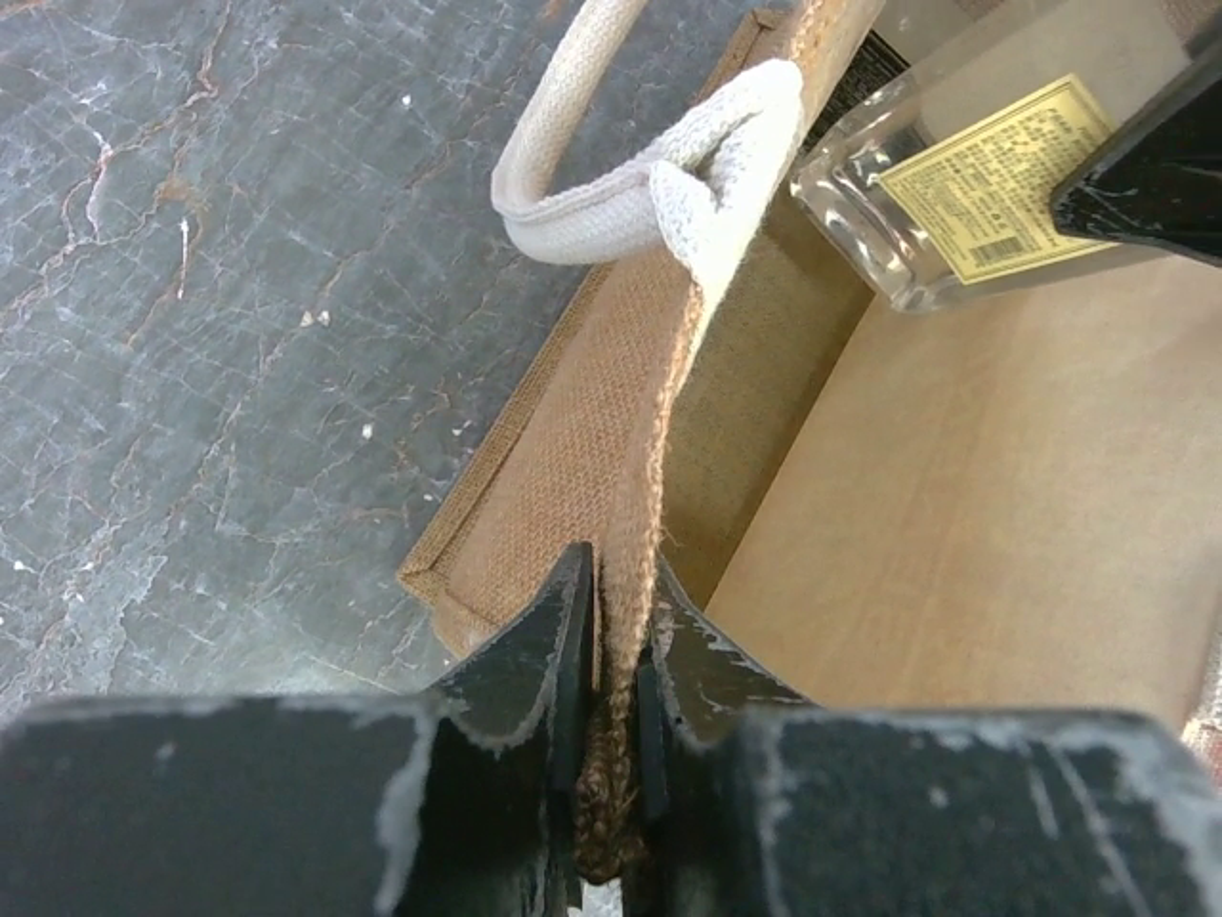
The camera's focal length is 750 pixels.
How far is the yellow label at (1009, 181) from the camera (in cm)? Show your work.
True size ≈ 4.8 cm
Endpoints: (978, 123), (1052, 263)
Size in pixels = √((1052 − 978)² + (263 − 123)²) = 158 px
Distance = focal length × true size / size in pixels = 750 × 4.8 / 158 = 22.8 cm
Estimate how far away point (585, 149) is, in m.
0.358
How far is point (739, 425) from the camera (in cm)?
36.8
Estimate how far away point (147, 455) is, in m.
0.296
